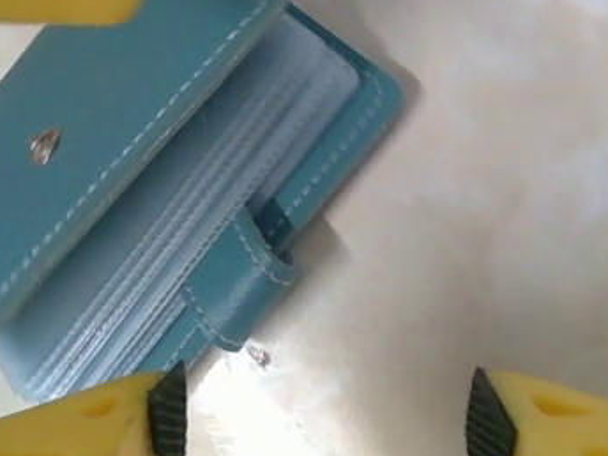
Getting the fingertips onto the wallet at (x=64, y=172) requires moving 4.9 cm to the left, 1.1 cm up and 4.6 cm forward.
